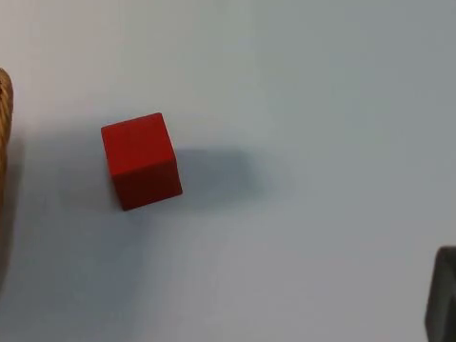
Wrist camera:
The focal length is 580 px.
- Width of the red cube please. (in millimeters)
= 48
- Estimate depth: the red cube. (in millimeters)
= 435
- Longest visible extent of the red cube, in millimeters?
= 67
